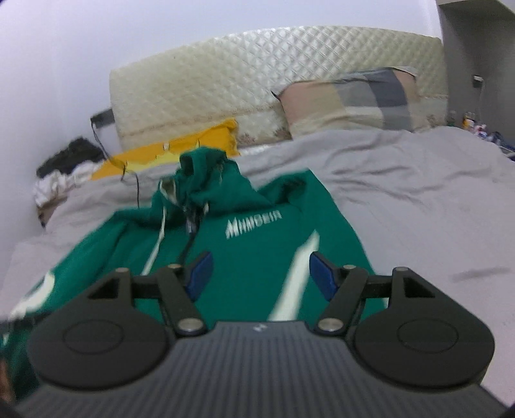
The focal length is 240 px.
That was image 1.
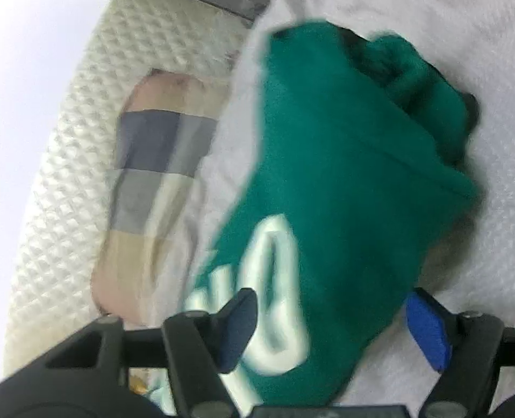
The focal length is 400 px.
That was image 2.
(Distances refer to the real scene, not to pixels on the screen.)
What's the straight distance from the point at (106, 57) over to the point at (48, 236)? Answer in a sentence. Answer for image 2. The real-world distance between the point at (106, 57) and the point at (48, 236) is approximately 59.8 cm.
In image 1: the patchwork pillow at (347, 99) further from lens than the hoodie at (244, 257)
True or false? True.
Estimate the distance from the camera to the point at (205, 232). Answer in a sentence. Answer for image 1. The distance from the camera to the point at (205, 232) comes out to 44.6 cm.
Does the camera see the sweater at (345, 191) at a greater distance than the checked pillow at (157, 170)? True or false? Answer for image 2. False.
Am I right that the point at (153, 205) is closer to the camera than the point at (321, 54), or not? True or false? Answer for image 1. True.
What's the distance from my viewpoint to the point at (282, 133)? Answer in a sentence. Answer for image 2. The estimated depth of the point at (282, 133) from the camera is 18.0 cm.
